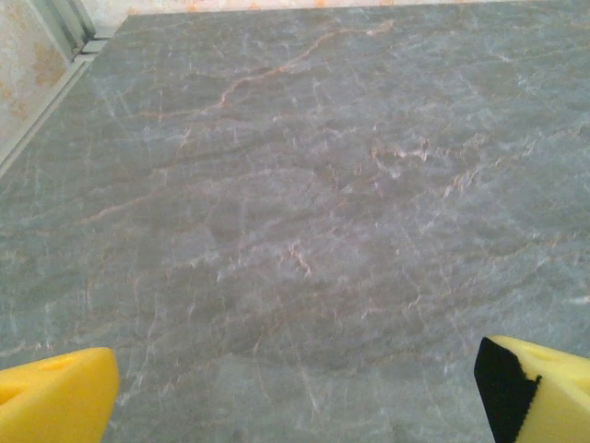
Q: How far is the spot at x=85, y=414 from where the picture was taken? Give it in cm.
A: 8 cm
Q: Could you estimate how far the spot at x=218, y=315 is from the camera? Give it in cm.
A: 18 cm
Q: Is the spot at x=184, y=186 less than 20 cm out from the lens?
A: Nope
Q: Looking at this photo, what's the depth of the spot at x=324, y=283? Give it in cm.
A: 19 cm
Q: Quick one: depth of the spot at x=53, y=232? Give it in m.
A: 0.23 m
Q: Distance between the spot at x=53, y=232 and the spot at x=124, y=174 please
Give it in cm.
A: 6 cm
